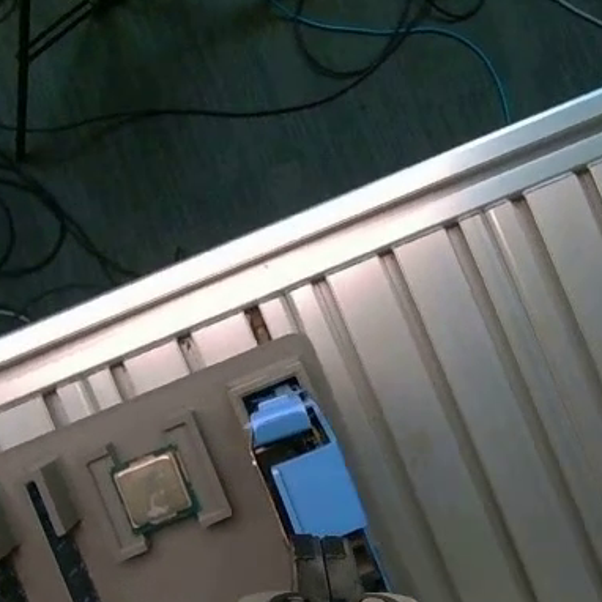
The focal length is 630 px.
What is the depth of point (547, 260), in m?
0.35
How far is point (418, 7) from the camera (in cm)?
120.4
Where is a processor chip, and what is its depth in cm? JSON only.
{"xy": [150, 484], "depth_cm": 32.0}
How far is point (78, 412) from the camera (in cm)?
34.1
